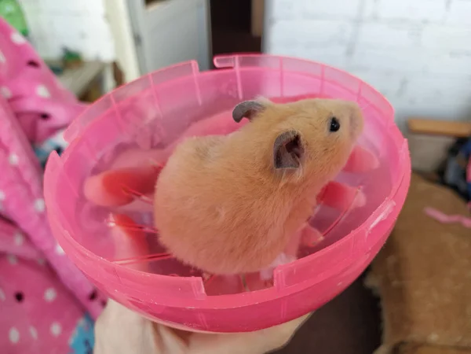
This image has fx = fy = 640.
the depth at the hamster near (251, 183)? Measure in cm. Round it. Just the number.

28

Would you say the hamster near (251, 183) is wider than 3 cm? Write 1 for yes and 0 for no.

1

